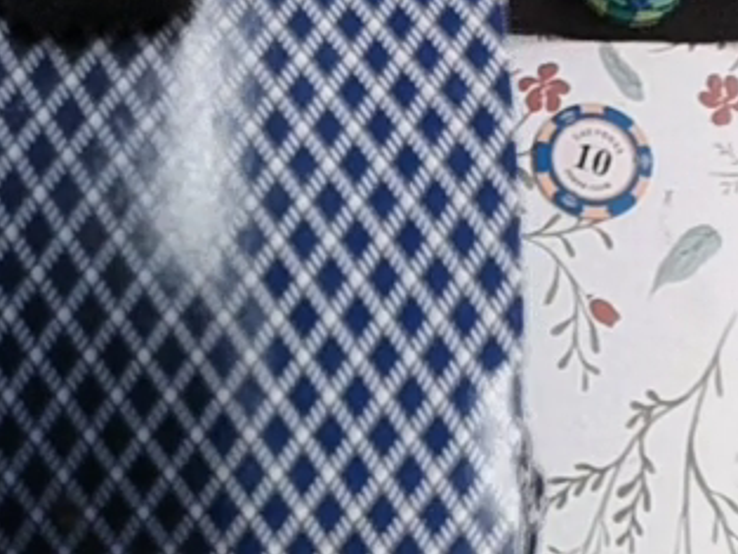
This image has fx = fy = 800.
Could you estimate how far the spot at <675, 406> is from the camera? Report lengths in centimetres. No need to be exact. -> 24 centimetres.
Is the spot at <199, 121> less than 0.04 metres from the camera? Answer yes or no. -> No.
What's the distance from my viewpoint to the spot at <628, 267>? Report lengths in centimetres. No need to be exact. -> 25 centimetres.
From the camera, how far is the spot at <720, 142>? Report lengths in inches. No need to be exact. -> 10 inches.
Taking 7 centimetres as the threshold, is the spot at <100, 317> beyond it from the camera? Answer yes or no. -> No.
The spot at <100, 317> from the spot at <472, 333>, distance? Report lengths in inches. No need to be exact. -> 1 inch.
